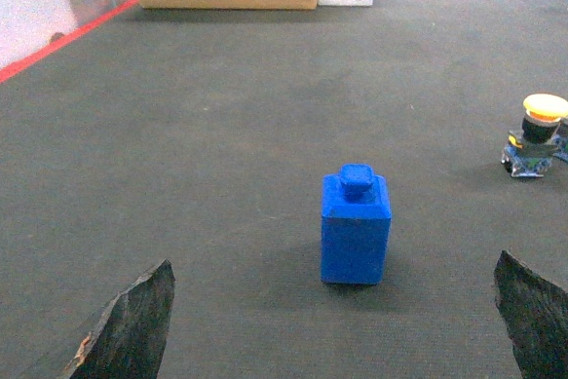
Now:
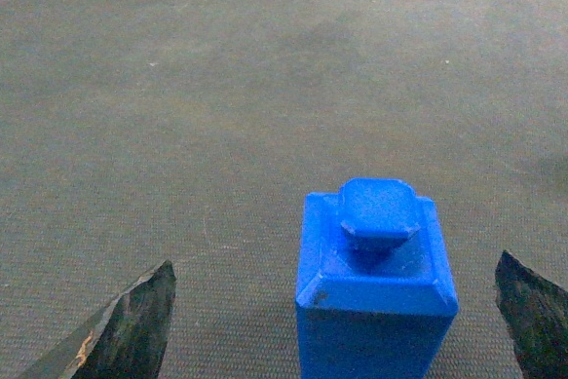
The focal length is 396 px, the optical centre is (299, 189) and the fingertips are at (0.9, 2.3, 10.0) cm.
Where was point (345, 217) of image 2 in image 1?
[342, 178]
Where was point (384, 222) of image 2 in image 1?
[358, 179]
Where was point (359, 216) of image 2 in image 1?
[347, 177]
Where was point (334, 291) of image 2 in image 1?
[339, 210]
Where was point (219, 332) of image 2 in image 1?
[273, 258]
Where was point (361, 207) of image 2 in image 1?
[348, 174]
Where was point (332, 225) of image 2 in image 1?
[337, 185]
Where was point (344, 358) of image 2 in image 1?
[344, 250]
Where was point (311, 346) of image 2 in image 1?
[328, 242]
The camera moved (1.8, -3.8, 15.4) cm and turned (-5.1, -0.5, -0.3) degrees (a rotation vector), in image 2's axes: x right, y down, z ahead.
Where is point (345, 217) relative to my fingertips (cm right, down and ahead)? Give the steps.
In image 1: (342, 178)
Lens distortion: small
Corrected for the turn = (342, 178) rotated by (5.1, 0.5, 0.3) degrees = (346, 143)
Shift in y = 143 − 217 = -74 px
Pixels from centre = 143 − 189 = -46 px
Depth = (focal length × move down − pixels from centre × move ahead) ÷ shift = (396 × (-3.8) − (-46) × 15.4) ÷ (-74) = (-1504.8 − (-708.4)) ÷ (-74) = -796.4 ÷ (-74) = 10.8 cm
Right of the camera = (x − centre x) × depth ÷ focal length = (345 − 299) × 10.8 ÷ 396 = 1.3 cm
Down from the camera = (y − centre y) × depth ÷ focal length = (217 − 189) × 10.8 ÷ 396 = 0.8 cm
Offset = (right, down, depth) − fingertips = (1.3, 0.8, 10.8) − (0.9, 2.3, 10.0) = (0.4, -1.5, 0.8) cm
Is that point where the fingertips would close? maybe
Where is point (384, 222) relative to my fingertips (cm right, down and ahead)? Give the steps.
In image 1: (358, 179)
Lens distortion: small
Corrected for the turn = (358, 179) rotated by (5.1, 0.5, 0.3) degrees = (362, 144)
Shift in y = 144 − 222 = -78 px
Pixels from centre = 144 − 189 = -45 px
Depth = (focal length × move down − pixels from centre × move ahead) ÷ shift = (396 × (-3.8) − (-45) × 15.4) ÷ (-78) = (-1504.8 − (-693)) ÷ (-78) = -811.8 ÷ (-78) = 10.4 cm
Right of the camera = (x − centre x) × depth ÷ focal length = (384 − 299) × 10.4 ÷ 396 = 2.2 cm
Down from the camera = (y − centre y) × depth ÷ focal length = (222 − 189) × 10.4 ÷ 396 = 0.9 cm
Offset = (right, down, depth) − fingertips = (2.2, 0.9, 10.4) − (0.9, 2.3, 10.0) = (1.3, -1.4, 0.4) cm
Is that point where the fingertips would close? maybe
